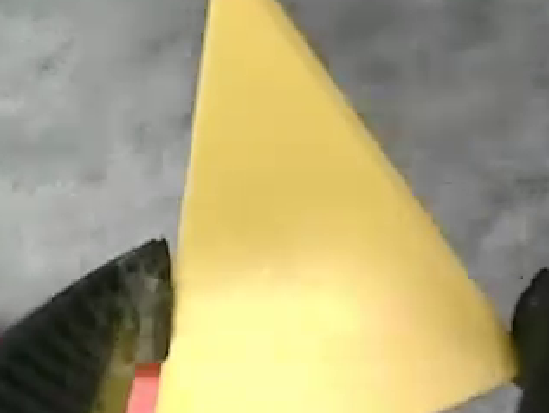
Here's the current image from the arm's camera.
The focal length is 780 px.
Query: Give me the depth of the spot at x=537, y=30. Measure in meters. Roughly is fine. Answer in JSON.
Result: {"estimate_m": 0.14}
Query: Let me know the depth of the spot at x=416, y=82. Measure in meters. Roughly is fine. Answer in JSON.
Result: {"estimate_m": 0.15}
Query: Now find how far the spot at x=416, y=82 is from the spot at x=120, y=39. Measure in meters. Roughly is fine. Answer in JSON.
Result: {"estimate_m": 0.06}
Query: Give me the depth of the spot at x=172, y=207. Measure in meters. Roughly is fine. Answer in JSON.
Result: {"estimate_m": 0.16}
Query: What's the range from the camera to the spot at x=21, y=292? Measure in meters. Roughly is fine. Answer in JSON.
Result: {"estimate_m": 0.17}
Query: How far is the spot at x=501, y=44 to the spot at x=68, y=89? Measure in meters. Roughly is fine. Answer in JSON.
Result: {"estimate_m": 0.08}
